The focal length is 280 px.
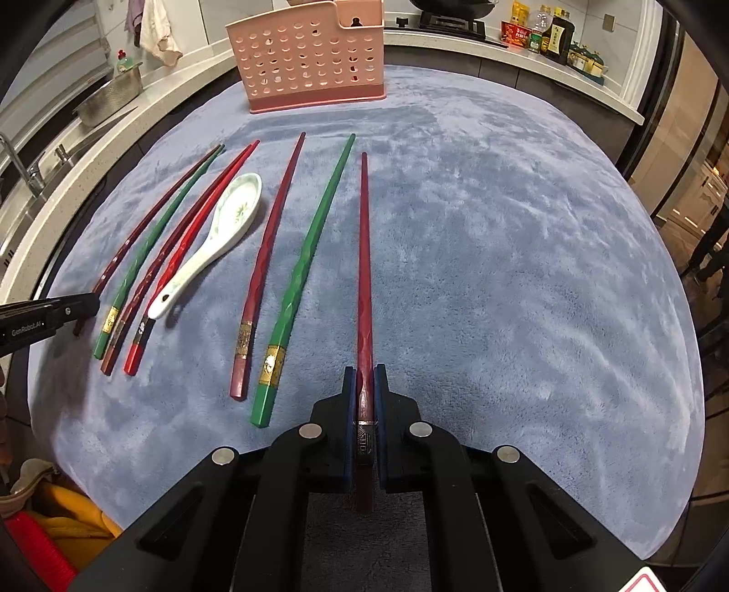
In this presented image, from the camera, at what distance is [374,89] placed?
10.86 inches

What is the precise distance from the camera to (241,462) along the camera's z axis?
0.060 meters

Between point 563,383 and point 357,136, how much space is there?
0.250 metres

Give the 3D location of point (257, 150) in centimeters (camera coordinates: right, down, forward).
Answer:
(-10.6, -15.2, 23.0)

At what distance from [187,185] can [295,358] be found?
0.205 meters

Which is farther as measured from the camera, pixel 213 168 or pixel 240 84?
pixel 240 84

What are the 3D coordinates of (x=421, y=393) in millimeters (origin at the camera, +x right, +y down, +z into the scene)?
(25, 39, 120)

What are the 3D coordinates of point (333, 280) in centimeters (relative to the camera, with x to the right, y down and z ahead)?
(-1.8, -1.4, 15.3)

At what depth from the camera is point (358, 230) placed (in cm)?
16.9

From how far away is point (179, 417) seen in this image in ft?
0.382

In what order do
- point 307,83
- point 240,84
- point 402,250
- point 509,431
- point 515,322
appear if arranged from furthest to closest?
point 240,84 → point 307,83 → point 402,250 → point 515,322 → point 509,431

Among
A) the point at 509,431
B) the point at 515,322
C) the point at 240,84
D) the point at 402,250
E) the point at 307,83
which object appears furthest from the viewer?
the point at 240,84

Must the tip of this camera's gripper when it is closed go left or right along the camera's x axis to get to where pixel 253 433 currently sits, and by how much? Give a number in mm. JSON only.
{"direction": "left", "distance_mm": 54}

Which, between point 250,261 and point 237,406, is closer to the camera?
point 237,406

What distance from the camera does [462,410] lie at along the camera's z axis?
0.115 meters

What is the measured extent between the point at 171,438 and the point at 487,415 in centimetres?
15.8

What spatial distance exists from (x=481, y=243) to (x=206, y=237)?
0.613ft

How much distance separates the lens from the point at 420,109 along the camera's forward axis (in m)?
0.257

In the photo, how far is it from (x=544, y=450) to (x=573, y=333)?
0.068 meters

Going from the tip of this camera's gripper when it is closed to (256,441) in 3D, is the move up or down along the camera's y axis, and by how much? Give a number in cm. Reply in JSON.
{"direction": "down", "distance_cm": 2.5}

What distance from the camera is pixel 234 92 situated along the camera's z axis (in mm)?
382

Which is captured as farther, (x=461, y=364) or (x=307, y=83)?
(x=307, y=83)

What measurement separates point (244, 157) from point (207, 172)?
0.133 feet

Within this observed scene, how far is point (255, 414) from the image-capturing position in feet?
0.381

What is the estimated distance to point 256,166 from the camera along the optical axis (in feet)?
0.701

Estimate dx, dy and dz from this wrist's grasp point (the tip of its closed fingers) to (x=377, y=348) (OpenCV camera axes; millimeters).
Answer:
(4, -16, 3)

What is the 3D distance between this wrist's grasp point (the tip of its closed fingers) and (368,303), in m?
0.040
